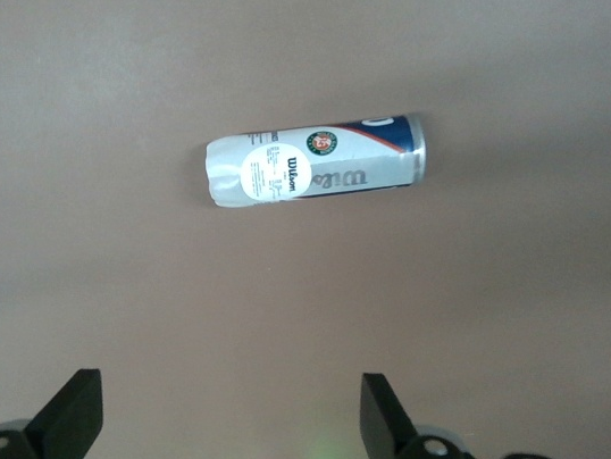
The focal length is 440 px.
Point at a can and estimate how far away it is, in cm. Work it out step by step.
Location: (368, 153)
Opposite edges: (206, 174), (425, 147)
Apparent span = √((425 − 206)² + (174 − 147)²) = 221 px
True span ≈ 21.7 cm
Distance = focal length × true span ÷ apparent span = 440 × 21.7 ÷ 221 = 43.2 cm
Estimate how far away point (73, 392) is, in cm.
13.1
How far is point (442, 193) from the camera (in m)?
0.513
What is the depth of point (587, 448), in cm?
62.7
